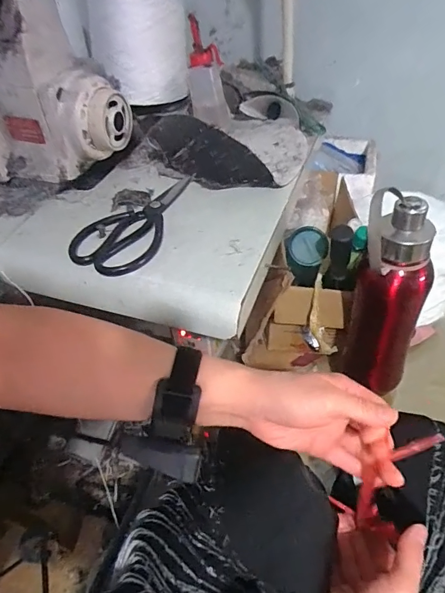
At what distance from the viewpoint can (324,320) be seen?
22.01 inches

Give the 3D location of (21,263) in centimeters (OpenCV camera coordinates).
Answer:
(-22.0, -3.6, 45.6)

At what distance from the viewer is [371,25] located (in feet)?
2.582

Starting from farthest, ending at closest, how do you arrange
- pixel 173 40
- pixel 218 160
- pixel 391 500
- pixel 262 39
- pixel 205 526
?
pixel 262 39, pixel 173 40, pixel 218 160, pixel 391 500, pixel 205 526

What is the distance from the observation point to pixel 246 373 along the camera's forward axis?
1.121ft

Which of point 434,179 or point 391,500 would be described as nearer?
point 391,500

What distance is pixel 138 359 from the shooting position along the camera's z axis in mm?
324

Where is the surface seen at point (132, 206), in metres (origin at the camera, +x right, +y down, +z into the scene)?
(-0.107, -0.107, 0.494)

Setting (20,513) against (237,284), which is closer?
(237,284)

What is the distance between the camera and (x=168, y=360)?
331mm

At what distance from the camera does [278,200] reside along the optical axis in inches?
19.65

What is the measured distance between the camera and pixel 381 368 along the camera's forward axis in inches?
21.04

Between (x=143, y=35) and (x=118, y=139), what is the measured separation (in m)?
0.203

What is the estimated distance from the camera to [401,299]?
1.519 ft

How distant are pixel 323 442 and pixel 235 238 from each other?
0.226 meters

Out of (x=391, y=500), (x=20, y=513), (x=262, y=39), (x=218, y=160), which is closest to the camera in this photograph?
(x=391, y=500)

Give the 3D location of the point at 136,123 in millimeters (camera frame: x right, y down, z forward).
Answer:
(-132, -264, 634)

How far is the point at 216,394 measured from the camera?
33.5 centimetres

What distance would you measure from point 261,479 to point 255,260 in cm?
20.9

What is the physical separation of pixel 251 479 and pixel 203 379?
12.5 centimetres

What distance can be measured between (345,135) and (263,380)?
0.747 meters

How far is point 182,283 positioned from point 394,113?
718mm

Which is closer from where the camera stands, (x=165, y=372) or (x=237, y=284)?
(x=165, y=372)
